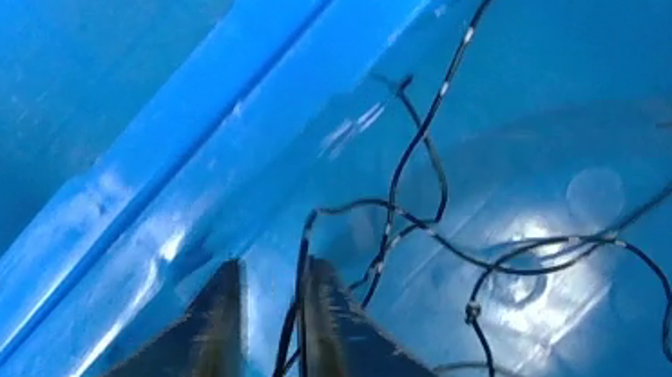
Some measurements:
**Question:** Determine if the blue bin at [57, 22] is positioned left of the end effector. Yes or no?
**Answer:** Yes.

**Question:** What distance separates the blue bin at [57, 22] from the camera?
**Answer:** That's 21.9 cm.

